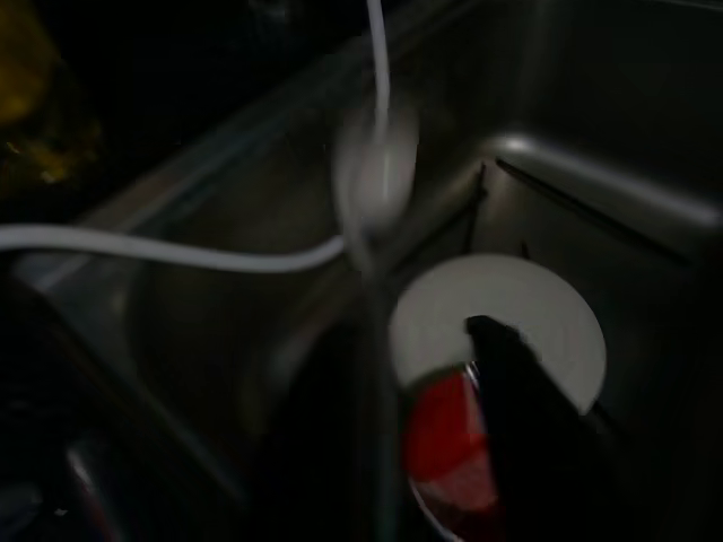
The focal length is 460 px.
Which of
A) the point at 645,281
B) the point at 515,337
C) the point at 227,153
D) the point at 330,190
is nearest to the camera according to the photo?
the point at 515,337

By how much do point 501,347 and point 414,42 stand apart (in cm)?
29.9

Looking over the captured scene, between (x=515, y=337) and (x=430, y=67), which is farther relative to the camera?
(x=430, y=67)

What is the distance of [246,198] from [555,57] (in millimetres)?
316

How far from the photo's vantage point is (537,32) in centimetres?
39.9

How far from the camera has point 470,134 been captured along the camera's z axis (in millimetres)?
453

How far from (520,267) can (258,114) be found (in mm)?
246

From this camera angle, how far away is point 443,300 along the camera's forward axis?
0.386m

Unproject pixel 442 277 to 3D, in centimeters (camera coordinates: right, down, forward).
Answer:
(6.6, 0.6, 39.6)

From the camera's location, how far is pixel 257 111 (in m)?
0.264

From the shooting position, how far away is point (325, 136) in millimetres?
294

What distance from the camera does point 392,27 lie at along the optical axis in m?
0.321

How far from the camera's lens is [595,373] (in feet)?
1.122

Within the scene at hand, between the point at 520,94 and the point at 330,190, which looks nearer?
the point at 330,190

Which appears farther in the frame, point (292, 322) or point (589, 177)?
point (589, 177)

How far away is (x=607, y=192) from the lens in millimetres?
456

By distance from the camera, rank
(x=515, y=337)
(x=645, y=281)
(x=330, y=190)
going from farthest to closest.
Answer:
(x=645, y=281)
(x=330, y=190)
(x=515, y=337)

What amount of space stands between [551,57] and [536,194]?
128mm

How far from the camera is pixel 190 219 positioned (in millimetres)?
241

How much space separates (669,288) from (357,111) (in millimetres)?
315

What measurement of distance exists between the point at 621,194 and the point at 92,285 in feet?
1.492

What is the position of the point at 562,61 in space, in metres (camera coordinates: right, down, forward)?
(0.176, -0.188, 0.412)

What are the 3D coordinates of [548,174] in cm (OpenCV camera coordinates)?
(18.9, -9.9, 47.5)
